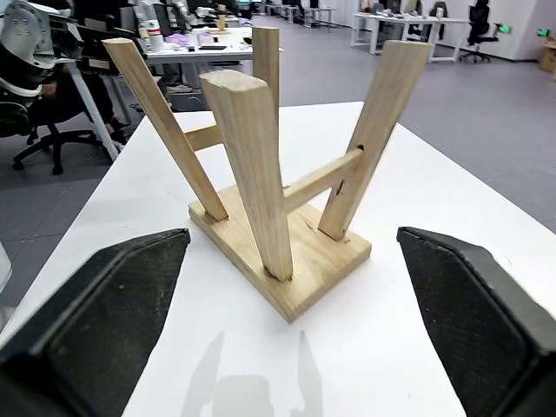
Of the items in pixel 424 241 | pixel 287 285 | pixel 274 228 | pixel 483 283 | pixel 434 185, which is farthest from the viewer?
pixel 434 185

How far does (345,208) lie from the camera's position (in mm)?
291

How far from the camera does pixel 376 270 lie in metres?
0.321

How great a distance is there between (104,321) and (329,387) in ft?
0.714

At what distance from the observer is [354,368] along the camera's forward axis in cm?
23.5

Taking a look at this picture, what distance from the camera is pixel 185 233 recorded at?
0.328 ft

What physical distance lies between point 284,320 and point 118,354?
224 millimetres

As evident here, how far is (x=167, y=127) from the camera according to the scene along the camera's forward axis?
25.2 cm

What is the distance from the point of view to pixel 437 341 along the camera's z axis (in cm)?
7.6

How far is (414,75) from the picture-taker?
0.614 feet

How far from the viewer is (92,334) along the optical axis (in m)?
0.055

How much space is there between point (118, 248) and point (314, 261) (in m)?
0.246

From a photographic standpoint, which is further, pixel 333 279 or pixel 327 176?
pixel 333 279

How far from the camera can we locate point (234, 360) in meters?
0.243

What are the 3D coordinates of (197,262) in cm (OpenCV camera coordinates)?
(-11.4, 5.2, 33.5)

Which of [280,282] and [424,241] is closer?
[424,241]

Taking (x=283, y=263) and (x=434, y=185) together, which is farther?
(x=434, y=185)

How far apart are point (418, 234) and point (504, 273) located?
0.098 feet

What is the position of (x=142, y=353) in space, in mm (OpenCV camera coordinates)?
(-39, 36, 71)

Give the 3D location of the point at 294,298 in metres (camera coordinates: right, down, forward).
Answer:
(0.007, 0.077, 0.263)

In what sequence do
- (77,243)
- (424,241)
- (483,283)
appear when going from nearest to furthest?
(483,283) → (424,241) → (77,243)

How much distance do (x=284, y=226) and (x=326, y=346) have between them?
0.412 feet

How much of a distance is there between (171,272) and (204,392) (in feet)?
0.619
